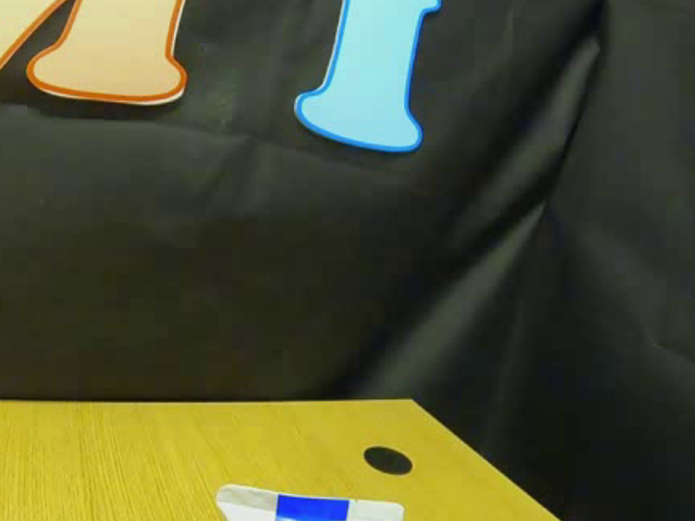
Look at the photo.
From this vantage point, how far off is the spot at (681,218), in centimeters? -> around 64.2 cm
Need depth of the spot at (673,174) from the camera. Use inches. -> around 25.8 in
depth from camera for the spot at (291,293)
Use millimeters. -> around 600 mm
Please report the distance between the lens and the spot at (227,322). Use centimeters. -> around 55.8 cm
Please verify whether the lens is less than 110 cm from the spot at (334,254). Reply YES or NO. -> YES
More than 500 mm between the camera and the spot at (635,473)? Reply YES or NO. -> YES
